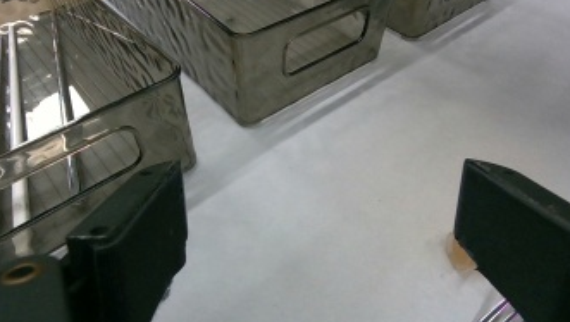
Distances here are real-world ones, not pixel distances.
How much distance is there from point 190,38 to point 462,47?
0.826ft

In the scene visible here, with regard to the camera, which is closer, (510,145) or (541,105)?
(510,145)

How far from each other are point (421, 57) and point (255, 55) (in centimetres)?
18.0

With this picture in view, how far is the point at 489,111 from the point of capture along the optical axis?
0.959 ft

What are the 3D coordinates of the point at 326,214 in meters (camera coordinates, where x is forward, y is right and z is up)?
(0.228, 0.025, -0.032)

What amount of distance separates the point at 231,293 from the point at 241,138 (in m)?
0.111

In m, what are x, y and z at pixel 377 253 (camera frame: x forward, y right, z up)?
(0.212, 0.053, -0.053)

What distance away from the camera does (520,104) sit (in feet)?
0.979

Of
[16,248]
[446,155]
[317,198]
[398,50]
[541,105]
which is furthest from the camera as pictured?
[398,50]

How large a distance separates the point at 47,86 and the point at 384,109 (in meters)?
0.264

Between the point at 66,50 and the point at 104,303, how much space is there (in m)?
0.325

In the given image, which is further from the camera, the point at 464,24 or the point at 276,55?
the point at 464,24

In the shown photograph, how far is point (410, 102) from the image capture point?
0.296 m

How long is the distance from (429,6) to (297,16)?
16.4 cm

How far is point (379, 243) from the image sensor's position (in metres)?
0.216

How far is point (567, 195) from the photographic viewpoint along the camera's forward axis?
24.0cm

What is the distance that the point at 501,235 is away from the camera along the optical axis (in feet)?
0.266

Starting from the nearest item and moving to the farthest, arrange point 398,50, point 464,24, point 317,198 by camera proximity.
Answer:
point 317,198 → point 398,50 → point 464,24

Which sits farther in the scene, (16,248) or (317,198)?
(317,198)

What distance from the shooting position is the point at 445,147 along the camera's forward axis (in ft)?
0.872

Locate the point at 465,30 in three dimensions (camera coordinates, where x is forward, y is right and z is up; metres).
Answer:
(0.370, 0.183, 0.132)

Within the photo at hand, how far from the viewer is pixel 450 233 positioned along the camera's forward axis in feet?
0.725

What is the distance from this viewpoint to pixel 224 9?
37.7cm
